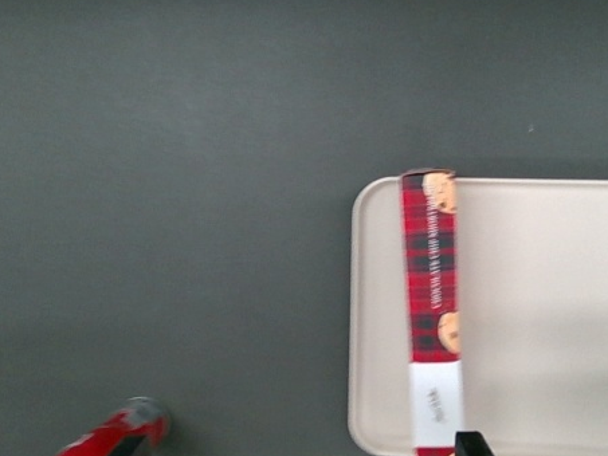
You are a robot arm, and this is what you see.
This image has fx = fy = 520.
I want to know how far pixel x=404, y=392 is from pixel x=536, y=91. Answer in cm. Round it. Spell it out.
twenty-nine centimetres
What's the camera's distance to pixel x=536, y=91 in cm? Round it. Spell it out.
forty-four centimetres
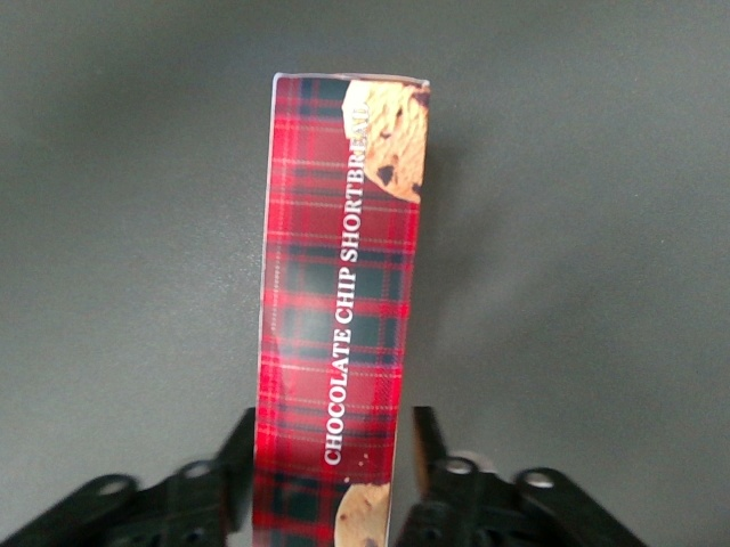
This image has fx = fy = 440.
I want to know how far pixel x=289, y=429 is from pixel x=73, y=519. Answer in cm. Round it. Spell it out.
five centimetres
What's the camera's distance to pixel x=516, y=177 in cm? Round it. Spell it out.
nineteen centimetres
